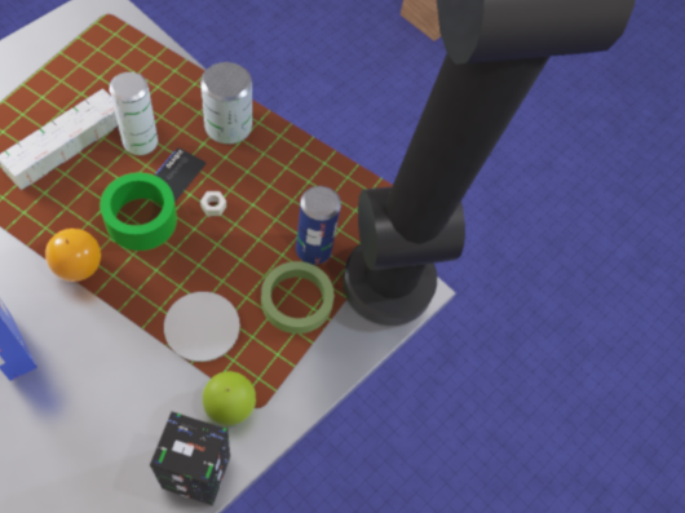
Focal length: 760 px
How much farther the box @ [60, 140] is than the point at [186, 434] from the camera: 27.8cm.
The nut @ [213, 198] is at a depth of 113.9cm.
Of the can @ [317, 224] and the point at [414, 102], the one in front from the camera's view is the can @ [317, 224].
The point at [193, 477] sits 82.5cm from the camera.
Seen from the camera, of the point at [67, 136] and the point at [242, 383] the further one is the point at [67, 136].
